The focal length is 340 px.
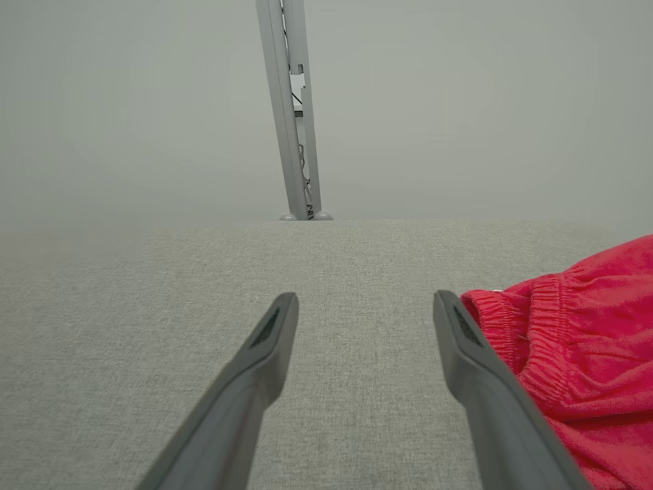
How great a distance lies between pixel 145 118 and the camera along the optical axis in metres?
0.632

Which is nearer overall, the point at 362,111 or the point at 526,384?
the point at 526,384

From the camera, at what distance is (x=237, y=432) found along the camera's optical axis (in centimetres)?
6.5

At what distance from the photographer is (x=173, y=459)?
0.056m

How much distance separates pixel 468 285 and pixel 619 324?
0.400 ft

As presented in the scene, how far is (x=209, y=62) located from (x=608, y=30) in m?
0.641

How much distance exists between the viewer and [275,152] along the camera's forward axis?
653 millimetres

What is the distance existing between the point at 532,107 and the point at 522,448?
665 mm

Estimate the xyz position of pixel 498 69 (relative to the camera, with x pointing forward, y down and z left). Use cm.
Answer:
(54.7, -29.1, -28.3)

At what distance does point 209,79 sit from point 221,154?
4.78 inches

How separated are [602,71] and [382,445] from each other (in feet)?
2.250

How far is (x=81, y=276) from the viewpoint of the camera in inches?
12.66

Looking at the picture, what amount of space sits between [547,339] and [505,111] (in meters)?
0.545

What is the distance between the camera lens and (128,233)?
1.328 feet

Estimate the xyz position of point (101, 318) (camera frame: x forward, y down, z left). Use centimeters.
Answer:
(26.1, 5.5, 16.7)

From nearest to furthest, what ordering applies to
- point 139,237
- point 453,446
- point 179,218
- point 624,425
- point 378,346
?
point 624,425 → point 453,446 → point 378,346 → point 139,237 → point 179,218

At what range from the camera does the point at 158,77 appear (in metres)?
0.599

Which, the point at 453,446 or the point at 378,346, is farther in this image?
the point at 378,346

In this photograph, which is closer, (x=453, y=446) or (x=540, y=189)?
(x=453, y=446)

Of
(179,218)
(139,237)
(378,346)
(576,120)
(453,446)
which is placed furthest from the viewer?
(179,218)

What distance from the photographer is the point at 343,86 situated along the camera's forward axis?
59.3 cm

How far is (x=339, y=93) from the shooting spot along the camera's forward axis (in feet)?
1.970

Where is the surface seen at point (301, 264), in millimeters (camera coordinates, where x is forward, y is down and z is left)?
(309, 18, 22)
